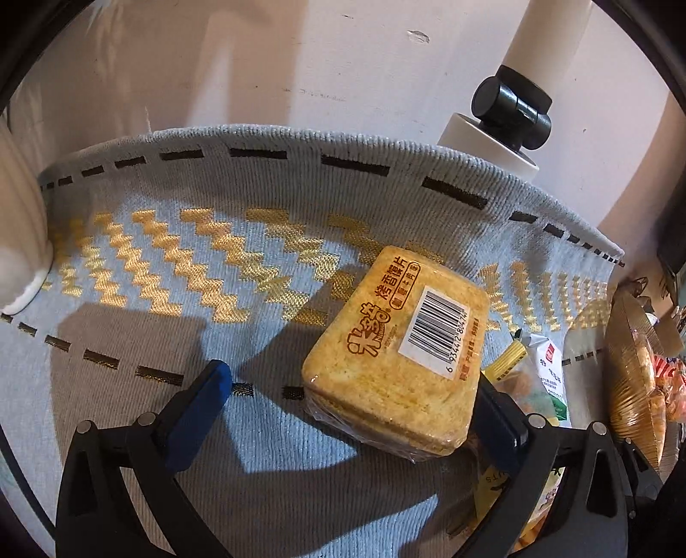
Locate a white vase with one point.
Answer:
[22, 241]

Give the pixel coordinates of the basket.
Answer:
(630, 374)

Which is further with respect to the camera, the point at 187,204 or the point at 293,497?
the point at 187,204

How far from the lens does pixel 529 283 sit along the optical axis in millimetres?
148

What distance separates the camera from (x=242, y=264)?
4.88 inches

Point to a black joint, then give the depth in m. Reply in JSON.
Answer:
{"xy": [510, 107], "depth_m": 0.066}

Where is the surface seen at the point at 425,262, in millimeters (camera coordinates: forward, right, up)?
(107, 35, 11)

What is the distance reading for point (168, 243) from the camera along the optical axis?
0.393 ft

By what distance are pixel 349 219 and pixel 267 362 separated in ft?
0.231

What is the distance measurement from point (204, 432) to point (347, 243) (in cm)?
10.3

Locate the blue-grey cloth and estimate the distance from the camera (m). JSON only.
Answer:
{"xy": [172, 266], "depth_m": 0.121}

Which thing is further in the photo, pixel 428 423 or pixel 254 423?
pixel 254 423

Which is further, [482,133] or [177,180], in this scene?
[177,180]

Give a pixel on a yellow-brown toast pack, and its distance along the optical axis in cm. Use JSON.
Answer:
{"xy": [399, 348], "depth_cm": 7.9}

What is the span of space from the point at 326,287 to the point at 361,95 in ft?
0.381

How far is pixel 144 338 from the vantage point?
0.340 feet

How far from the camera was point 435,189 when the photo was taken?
3.49 inches

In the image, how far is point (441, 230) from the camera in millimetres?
101

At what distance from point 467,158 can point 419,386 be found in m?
0.076

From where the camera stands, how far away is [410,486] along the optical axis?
0.268 ft

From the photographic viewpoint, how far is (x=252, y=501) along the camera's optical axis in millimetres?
75

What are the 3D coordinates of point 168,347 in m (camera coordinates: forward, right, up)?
(0.105, -0.083, -0.029)
